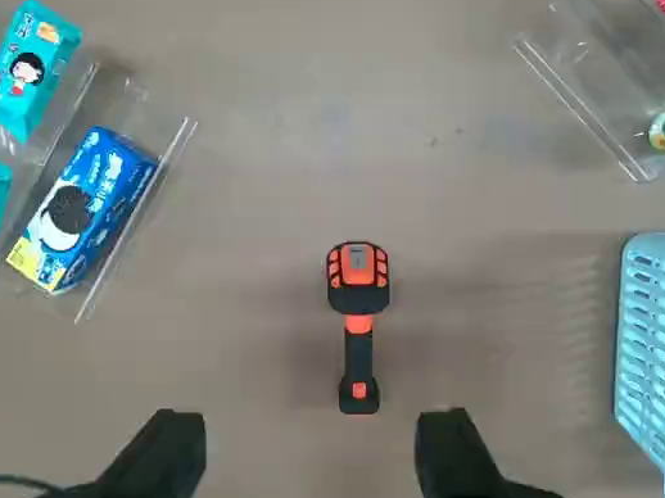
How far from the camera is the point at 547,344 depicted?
0.623 m

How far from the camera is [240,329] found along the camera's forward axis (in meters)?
0.630

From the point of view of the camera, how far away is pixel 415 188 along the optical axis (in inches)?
23.69

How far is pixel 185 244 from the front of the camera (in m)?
0.617

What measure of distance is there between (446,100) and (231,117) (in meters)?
0.254

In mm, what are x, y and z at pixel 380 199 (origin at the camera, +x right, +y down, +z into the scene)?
(59, -60, 605)

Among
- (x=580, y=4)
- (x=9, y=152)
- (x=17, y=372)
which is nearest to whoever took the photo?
(x=9, y=152)

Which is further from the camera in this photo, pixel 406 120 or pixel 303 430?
pixel 303 430

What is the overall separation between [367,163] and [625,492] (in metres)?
0.561

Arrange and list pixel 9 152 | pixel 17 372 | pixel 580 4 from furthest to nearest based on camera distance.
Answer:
1. pixel 17 372
2. pixel 580 4
3. pixel 9 152

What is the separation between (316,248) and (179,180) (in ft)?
0.607

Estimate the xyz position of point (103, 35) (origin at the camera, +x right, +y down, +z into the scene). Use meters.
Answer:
(-0.266, -0.248, 0.587)

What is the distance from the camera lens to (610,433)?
2.089 feet

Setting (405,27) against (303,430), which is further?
(303,430)

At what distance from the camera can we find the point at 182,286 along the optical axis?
624mm

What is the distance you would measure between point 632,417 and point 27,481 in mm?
773

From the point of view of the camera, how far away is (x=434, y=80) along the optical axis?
1.920ft

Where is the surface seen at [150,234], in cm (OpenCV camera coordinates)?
(-22.3, -1.8, 61.6)

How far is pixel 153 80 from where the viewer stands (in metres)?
0.592

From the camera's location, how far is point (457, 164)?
59.7 centimetres

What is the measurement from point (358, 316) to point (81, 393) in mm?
387

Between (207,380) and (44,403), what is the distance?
0.218 m

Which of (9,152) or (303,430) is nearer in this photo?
(9,152)
